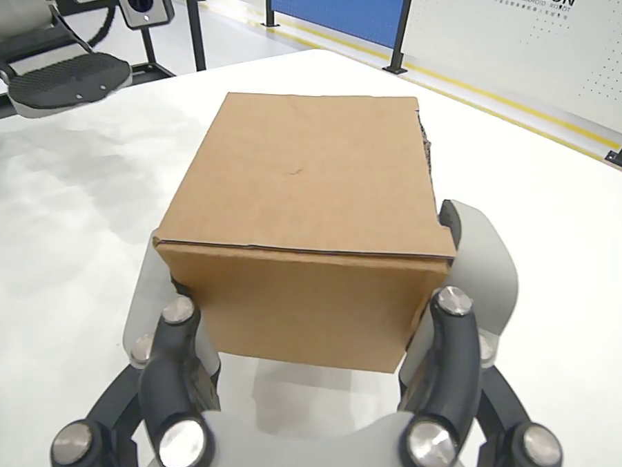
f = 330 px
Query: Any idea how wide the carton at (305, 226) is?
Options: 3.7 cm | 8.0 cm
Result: 8.0 cm
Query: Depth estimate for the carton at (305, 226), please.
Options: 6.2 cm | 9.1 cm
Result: 9.1 cm
